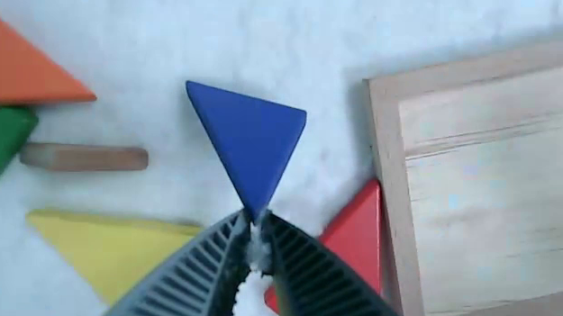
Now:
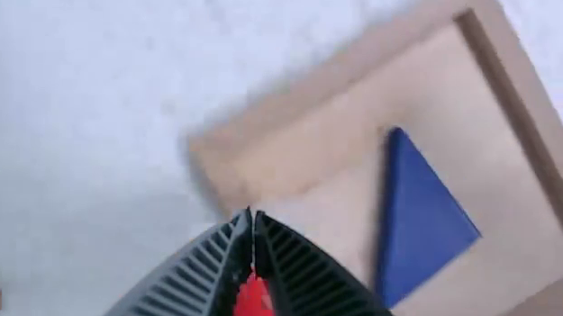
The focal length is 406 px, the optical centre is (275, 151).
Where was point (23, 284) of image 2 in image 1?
[169, 155]
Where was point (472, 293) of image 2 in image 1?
[539, 274]
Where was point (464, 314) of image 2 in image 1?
[526, 288]
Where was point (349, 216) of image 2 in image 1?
[469, 181]
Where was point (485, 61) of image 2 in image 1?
out of view
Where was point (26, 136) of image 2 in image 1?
[212, 21]
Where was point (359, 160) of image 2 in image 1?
[496, 136]
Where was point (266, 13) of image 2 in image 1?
out of view
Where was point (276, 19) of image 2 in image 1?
out of view
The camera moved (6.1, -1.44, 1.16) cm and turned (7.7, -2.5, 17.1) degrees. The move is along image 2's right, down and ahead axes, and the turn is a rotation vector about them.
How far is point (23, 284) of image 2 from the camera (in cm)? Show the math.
Same point in image 1: (169, 155)
Lens distortion: small
Corrected for the turn = (169, 155) rotated by (-7.7, 2.5, -17.1) degrees = (200, 238)
Shift in x = 200 - 23 = 177 px
Pixels from centre = 200 - 275 = -75 px
Depth = (focal length × move right - pixels from centre × move ahead) / shift = (406 × 6.1 - (-75) × 1.16) / 177 = (2476.6 - (-87)) / 177 = 2563.6 / 177 = 14.5 cm
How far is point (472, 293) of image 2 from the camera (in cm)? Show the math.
Same point in image 1: (539, 274)
Lens distortion: small
Corrected for the turn = (539, 274) rotated by (-7.7, 2.5, -17.1) degrees = (611, 247)
Shift in x = 611 - 472 = 139 px
Pixels from centre = 611 - 275 = 336 px
Depth = (focal length × move right - pixels from centre × move ahead) / shift = (406 × 6.1 - 336 × 1.16) / 139 = (2476.6 - 389.76) / 139 = 2086.84 / 139 = 15.0 cm
